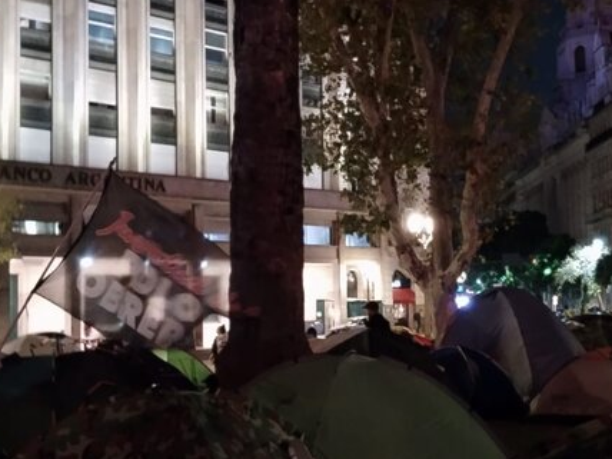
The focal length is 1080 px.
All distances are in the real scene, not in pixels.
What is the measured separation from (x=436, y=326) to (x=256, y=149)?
37.2 feet

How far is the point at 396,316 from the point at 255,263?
3523cm

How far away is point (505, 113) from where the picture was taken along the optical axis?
2167cm

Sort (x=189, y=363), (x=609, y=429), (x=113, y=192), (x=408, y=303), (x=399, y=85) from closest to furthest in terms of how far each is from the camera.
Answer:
1. (x=609, y=429)
2. (x=113, y=192)
3. (x=189, y=363)
4. (x=399, y=85)
5. (x=408, y=303)

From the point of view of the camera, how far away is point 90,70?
128 ft

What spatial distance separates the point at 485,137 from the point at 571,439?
16.0 meters

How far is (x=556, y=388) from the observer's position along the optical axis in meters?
14.2

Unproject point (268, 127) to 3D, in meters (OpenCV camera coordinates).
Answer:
(-0.29, -0.78, 8.27)

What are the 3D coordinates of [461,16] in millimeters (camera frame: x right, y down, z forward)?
(2699, -3706, 18611)

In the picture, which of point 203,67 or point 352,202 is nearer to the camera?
point 352,202

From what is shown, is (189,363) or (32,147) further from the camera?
(32,147)

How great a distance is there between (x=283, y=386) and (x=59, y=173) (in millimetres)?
31103

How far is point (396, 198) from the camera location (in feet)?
61.7

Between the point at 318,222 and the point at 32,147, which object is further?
the point at 318,222

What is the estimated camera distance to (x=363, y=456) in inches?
285

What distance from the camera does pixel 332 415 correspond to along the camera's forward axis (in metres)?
7.22

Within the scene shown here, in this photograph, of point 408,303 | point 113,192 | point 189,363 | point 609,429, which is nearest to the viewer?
point 609,429

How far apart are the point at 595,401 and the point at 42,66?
93.3 ft

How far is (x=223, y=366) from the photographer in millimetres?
8265

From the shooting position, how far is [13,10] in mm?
36885

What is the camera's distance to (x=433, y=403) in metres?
7.50

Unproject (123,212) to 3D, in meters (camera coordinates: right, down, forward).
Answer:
(-1.21, -0.12, 7.25)

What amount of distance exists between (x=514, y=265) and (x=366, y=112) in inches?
2351
